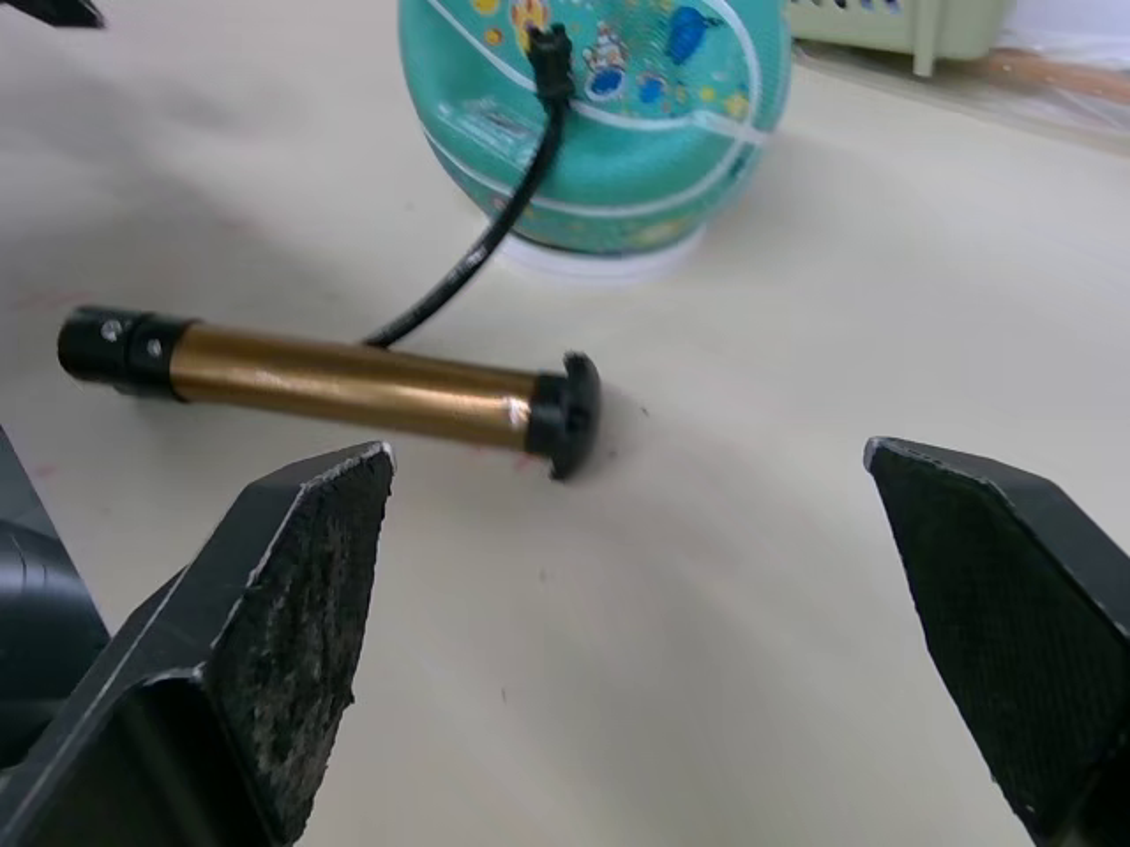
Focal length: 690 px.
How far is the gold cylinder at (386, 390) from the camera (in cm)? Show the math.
Physical size ≈ 13.0 cm
Opposite edges: (171, 358), (528, 411)
Size in pixels = √((528 - 171)² + (411 - 358)²) = 361 px
Distance = focal length × physical size / size in pixels = 690 × 13.0 / 361 = 24.8 cm
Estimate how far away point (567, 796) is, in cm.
17.5
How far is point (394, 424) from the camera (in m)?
0.24
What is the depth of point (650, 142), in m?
0.26
